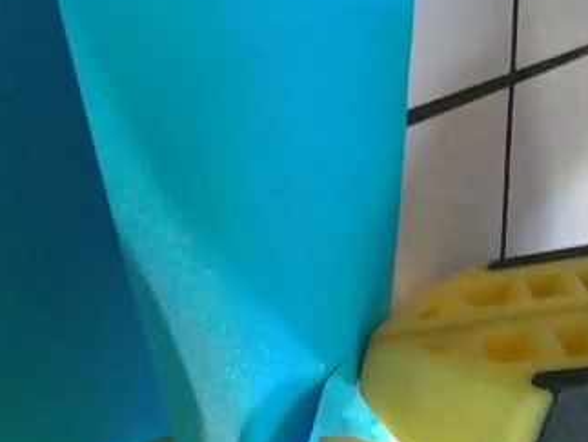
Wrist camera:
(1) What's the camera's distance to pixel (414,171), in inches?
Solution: About 6.4 in.
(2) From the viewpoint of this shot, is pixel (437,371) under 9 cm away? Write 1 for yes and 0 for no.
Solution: 0
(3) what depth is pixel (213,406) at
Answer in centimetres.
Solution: About 10.2 cm.
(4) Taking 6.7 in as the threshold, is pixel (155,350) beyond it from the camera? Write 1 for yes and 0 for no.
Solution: 0
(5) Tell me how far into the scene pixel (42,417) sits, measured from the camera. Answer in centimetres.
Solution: About 9.0 cm.
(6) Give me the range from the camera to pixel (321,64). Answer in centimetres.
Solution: About 11.8 cm.
